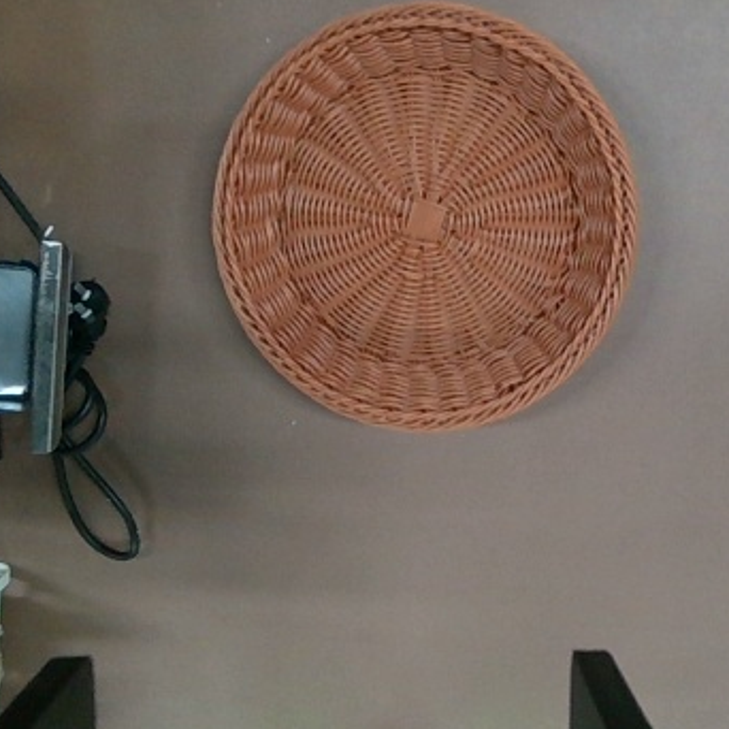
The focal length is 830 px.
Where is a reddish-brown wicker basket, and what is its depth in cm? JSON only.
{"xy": [427, 207], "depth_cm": 60.7}
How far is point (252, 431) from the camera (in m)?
0.662
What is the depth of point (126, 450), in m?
0.668
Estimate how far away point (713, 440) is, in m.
0.654
